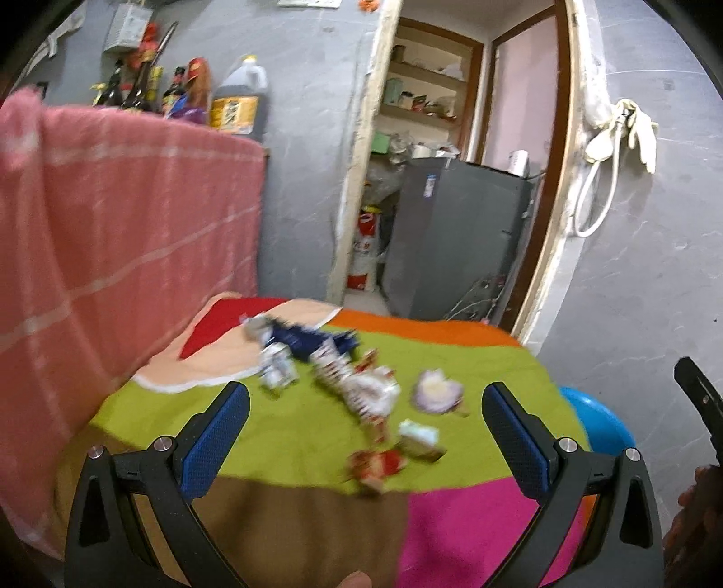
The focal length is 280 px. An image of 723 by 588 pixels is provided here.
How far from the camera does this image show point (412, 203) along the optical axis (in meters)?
1.284

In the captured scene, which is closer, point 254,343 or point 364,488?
point 364,488

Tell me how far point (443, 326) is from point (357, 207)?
44.1cm

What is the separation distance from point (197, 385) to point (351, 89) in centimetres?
71.1

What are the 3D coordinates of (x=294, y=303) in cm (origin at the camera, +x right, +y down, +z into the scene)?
(-10.2, -0.2, 40.5)

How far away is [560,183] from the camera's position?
0.721 metres

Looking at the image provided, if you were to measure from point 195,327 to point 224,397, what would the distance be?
24.3cm

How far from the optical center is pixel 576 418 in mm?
236

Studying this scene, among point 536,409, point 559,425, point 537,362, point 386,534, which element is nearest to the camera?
point 386,534

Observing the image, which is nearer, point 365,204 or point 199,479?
point 199,479

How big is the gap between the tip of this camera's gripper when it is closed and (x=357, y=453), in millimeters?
86

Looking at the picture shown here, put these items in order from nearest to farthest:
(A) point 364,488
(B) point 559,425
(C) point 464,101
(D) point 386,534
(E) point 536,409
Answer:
(D) point 386,534, (A) point 364,488, (B) point 559,425, (E) point 536,409, (C) point 464,101

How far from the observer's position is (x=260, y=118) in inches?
20.38

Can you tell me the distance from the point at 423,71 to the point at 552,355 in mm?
1990

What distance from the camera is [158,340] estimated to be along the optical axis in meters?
0.254

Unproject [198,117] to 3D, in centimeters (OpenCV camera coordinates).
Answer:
(-30.1, -34.1, 35.2)

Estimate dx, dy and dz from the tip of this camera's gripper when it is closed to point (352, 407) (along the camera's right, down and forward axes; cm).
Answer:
(-0.9, 5.3, 9.6)

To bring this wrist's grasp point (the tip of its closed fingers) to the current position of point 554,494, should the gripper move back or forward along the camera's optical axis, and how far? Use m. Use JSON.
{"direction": "back", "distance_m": 0.088}

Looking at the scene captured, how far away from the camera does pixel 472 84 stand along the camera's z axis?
1452mm

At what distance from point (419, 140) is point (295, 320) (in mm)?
1930

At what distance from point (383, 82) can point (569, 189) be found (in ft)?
2.265

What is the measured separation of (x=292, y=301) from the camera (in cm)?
40.9

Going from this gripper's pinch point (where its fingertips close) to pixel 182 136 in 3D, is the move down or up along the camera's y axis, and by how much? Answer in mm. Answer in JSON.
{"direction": "up", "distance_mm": 215}

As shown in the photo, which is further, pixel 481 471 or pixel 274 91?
pixel 274 91

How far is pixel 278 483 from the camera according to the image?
151 mm

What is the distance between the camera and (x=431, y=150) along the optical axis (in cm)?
173.8

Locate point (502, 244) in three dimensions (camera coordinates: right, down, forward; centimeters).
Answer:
(65.3, -28.6, 116.7)
